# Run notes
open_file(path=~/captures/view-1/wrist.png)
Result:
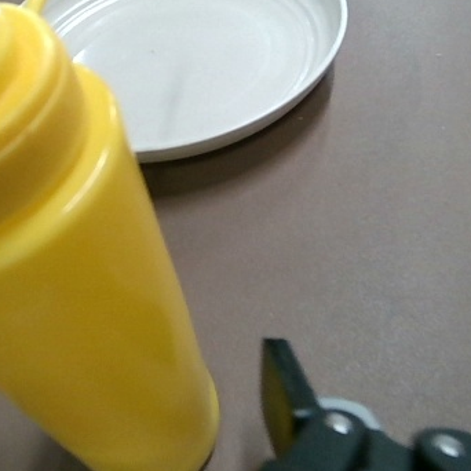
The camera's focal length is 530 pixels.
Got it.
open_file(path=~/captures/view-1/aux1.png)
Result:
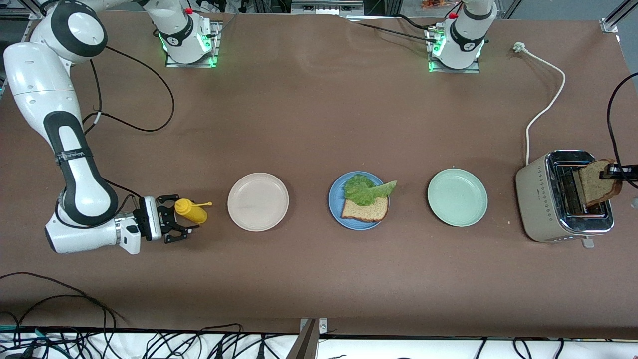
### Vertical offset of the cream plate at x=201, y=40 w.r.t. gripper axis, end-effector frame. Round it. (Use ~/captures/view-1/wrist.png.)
Estimate: 11 centimetres up.

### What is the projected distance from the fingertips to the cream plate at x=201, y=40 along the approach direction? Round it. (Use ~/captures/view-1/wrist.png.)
Around 16 centimetres forward.

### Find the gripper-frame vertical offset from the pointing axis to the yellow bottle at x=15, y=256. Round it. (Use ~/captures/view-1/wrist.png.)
Go 6 centimetres up.

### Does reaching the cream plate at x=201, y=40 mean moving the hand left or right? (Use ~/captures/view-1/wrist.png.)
Confirmed: right.

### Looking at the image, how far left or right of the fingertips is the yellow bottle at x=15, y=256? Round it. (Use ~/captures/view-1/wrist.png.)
Looks like 1 centimetre left.

